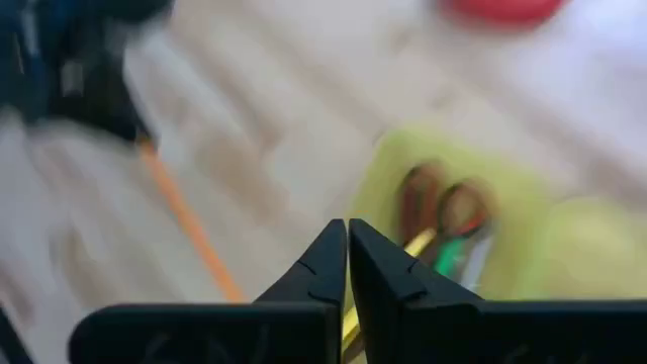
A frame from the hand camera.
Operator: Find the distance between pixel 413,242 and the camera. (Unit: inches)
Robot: The camera is 11.2 inches from pixel 413,242.
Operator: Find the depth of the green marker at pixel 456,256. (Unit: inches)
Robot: Roughly 10.9 inches from the viewpoint.
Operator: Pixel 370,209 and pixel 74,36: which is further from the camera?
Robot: Pixel 370,209 lies farther out.
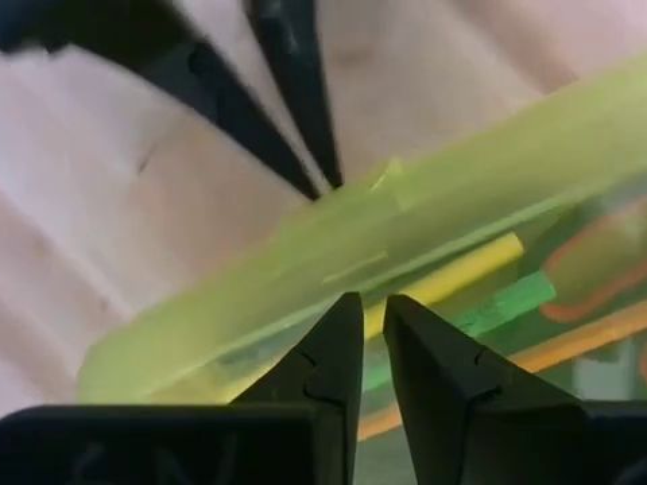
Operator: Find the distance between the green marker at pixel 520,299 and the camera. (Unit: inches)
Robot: The camera is 5.2 inches from the green marker at pixel 520,299.
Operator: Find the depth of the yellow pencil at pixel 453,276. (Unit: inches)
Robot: Roughly 5.3 inches from the viewpoint.
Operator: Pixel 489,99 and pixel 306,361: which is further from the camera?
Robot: Pixel 489,99 lies farther out.
